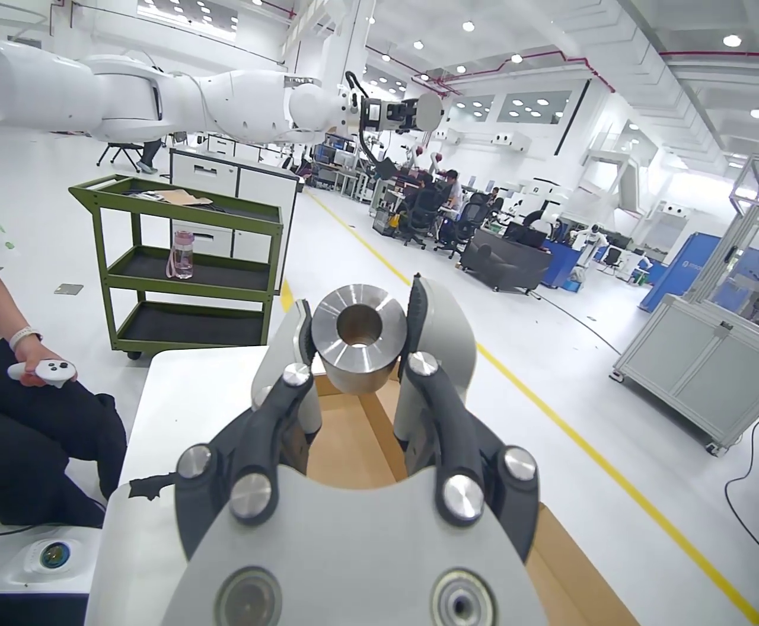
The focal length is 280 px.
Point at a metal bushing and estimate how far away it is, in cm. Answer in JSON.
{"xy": [359, 329], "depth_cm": 12.4}
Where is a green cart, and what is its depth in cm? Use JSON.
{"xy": [154, 326], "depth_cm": 133.3}
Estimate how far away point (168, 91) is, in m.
0.42
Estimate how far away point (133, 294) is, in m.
1.63
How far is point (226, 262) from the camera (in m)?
1.42
